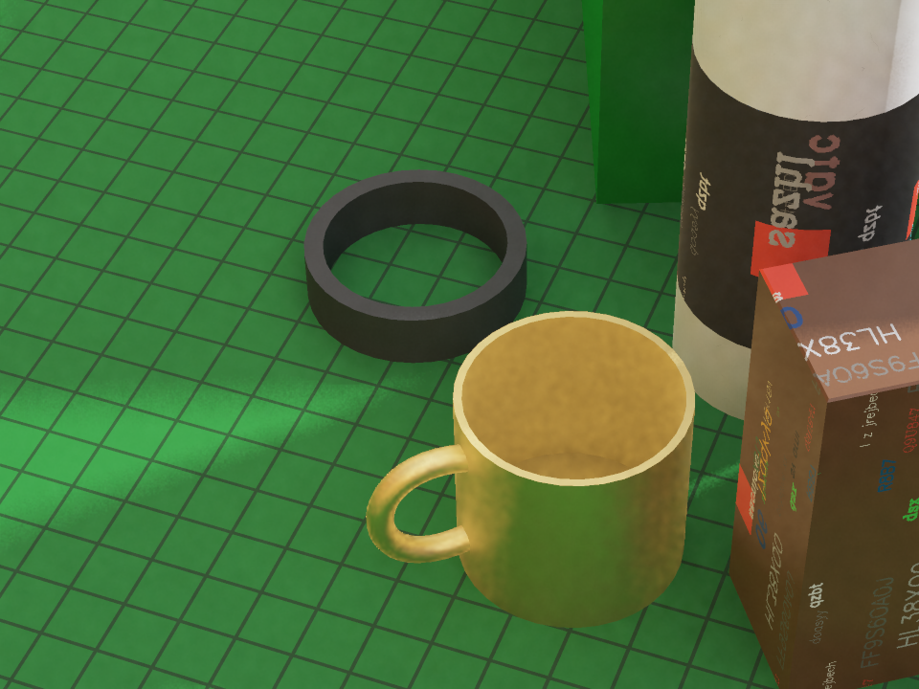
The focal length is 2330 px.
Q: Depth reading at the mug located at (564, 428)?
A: 890 millimeters.
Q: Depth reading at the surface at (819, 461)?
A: 728 millimeters.
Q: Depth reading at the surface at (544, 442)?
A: 894 millimeters.
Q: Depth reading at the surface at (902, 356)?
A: 721 millimeters.
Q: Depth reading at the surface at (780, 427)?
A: 761 millimeters.
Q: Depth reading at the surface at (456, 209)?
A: 989 millimeters.
